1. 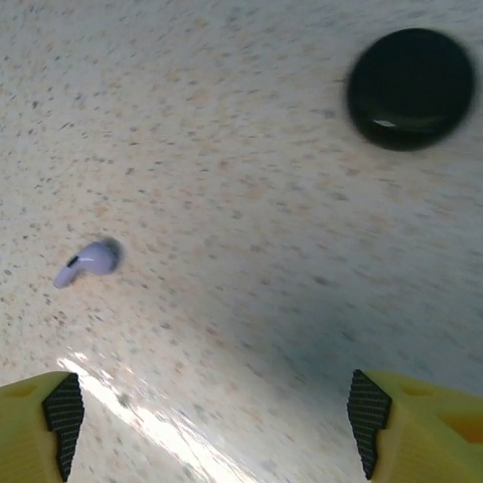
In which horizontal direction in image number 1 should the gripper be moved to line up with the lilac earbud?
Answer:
left
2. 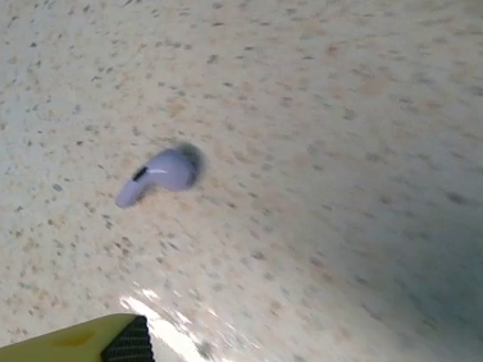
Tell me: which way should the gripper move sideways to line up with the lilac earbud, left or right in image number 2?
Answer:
left
